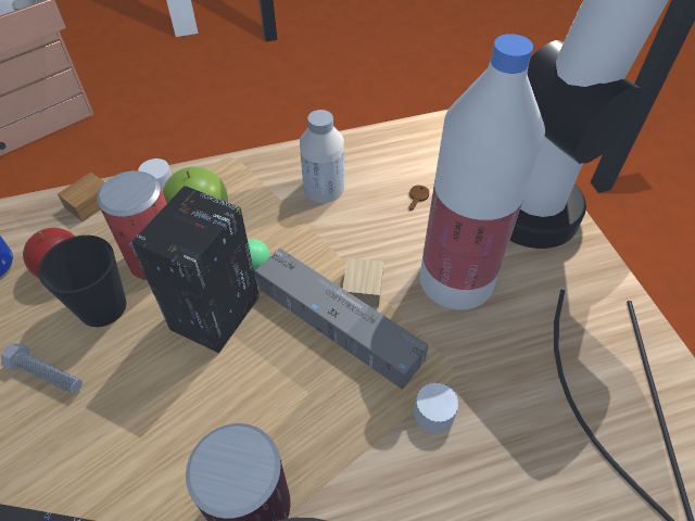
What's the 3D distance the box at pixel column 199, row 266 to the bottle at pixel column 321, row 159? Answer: It comes to 9.7 inches.
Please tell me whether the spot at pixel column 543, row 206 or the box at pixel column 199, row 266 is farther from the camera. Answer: The spot at pixel column 543, row 206, I'd say.
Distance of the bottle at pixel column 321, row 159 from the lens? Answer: About 28.6 inches from the camera.
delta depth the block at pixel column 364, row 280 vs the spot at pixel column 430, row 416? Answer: Roughly 4.1 inches farther from the camera.
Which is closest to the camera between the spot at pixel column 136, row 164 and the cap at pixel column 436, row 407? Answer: The cap at pixel column 436, row 407.
